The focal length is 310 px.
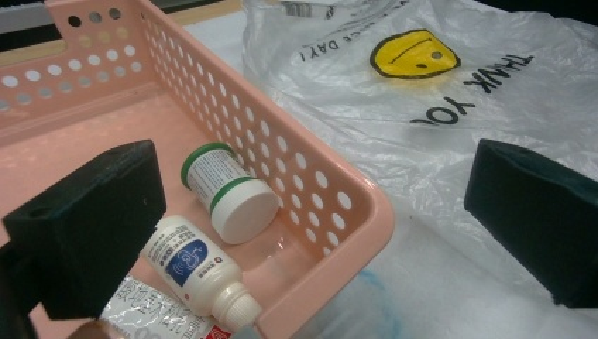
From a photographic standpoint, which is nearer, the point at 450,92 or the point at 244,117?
the point at 244,117

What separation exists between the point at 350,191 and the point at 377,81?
0.733 ft

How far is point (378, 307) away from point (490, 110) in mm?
229

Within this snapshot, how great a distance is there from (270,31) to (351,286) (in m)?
0.332

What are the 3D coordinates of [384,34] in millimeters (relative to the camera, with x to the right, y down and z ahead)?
(108, -172, 387)

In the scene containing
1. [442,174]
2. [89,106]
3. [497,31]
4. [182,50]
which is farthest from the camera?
[497,31]

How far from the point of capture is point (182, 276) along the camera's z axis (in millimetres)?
149

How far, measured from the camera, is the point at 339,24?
0.400 meters

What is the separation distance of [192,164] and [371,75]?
0.722 ft

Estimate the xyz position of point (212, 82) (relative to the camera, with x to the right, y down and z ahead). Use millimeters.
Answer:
(-56, -56, 196)

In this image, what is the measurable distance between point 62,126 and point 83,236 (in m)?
0.259

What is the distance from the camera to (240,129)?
18.9 centimetres

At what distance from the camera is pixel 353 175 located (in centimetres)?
12.5

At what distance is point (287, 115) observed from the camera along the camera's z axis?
15.0cm

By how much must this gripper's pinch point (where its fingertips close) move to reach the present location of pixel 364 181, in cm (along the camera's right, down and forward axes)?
(2.1, 0.9, 1.5)

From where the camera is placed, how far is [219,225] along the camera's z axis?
16.9 cm

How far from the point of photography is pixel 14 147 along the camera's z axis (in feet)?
0.782

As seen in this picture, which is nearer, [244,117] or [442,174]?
[244,117]

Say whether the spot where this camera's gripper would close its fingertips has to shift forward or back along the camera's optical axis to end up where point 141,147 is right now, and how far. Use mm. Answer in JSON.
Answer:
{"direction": "back", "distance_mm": 31}

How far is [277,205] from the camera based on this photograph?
189mm

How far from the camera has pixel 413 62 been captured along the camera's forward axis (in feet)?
1.131

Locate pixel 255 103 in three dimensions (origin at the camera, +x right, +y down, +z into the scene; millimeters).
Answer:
(-23, -35, 161)

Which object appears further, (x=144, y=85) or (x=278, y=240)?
(x=144, y=85)

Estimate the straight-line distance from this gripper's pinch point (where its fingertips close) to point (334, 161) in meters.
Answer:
0.025

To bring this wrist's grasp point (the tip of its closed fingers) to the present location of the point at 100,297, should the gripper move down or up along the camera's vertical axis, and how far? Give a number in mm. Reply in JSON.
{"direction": "down", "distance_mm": 30}

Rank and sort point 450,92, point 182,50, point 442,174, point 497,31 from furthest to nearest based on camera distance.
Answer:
point 497,31, point 450,92, point 442,174, point 182,50

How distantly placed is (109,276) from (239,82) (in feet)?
0.413
